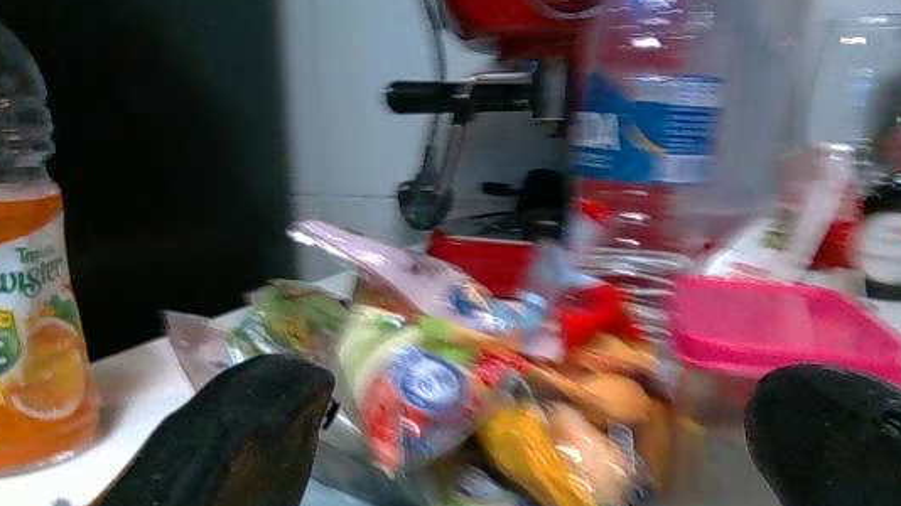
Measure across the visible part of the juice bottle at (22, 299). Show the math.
Real size ~ 15.1 cm
Edges: (22, 46), (22, 471)
Apparent size = 471 - 46 = 425 px
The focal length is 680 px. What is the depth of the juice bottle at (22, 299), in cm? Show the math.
Depth = focal length * real size / apparent size = 680 * 15.1 / 425 = 24.2 cm
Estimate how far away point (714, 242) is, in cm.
33.4
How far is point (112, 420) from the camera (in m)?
0.296
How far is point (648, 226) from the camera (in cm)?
30.7
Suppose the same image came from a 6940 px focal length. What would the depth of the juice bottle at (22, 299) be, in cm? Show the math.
Depth = focal length * real size / apparent size = 6940 * 15.1 / 425 = 246.6 cm
